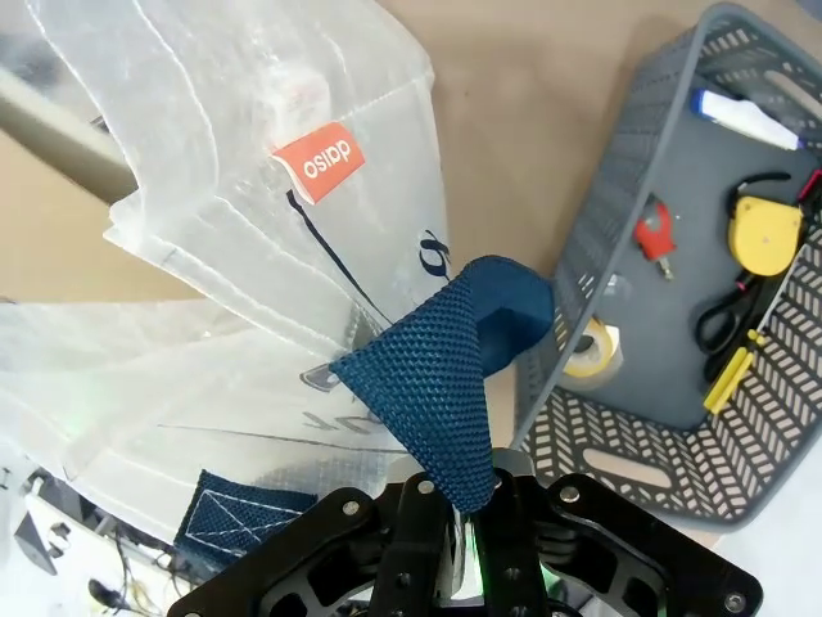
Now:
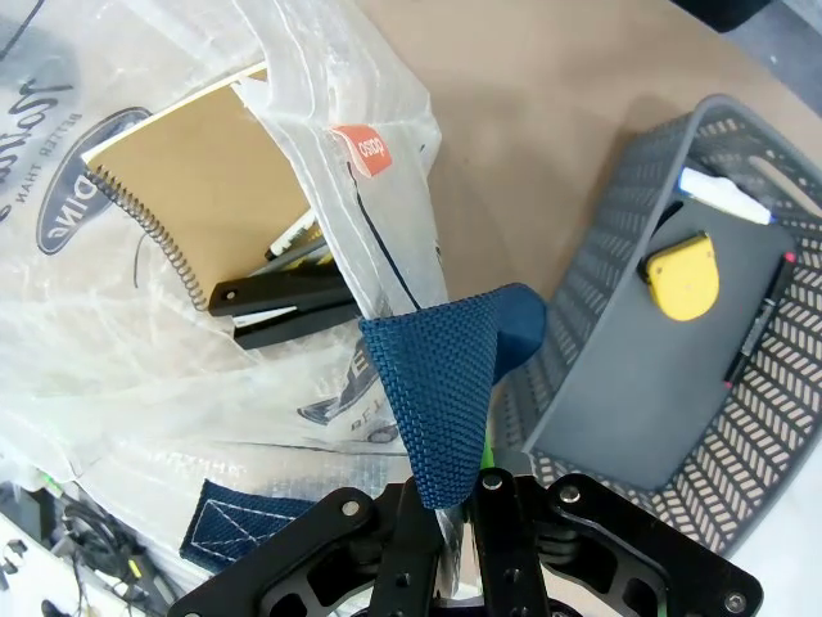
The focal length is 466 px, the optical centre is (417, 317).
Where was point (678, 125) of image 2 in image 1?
[684, 40]
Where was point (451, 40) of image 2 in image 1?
out of view
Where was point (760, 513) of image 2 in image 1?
[798, 455]
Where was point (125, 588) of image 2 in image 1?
[168, 559]
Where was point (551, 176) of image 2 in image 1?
[559, 104]
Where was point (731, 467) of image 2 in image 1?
[766, 405]
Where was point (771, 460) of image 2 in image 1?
[807, 398]
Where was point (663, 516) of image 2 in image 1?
[698, 458]
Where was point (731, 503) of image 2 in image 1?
[768, 443]
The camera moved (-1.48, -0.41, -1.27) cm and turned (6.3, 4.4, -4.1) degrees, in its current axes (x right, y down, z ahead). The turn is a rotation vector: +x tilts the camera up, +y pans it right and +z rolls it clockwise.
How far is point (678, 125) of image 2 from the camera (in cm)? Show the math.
Same point in image 1: (684, 40)
Lens distortion: too large to triangulate
Depth ≈ 21.7 cm
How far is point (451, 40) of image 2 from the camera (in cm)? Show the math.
Same point in image 1: out of view, so can't triangulate
Depth ≈ 31.6 cm
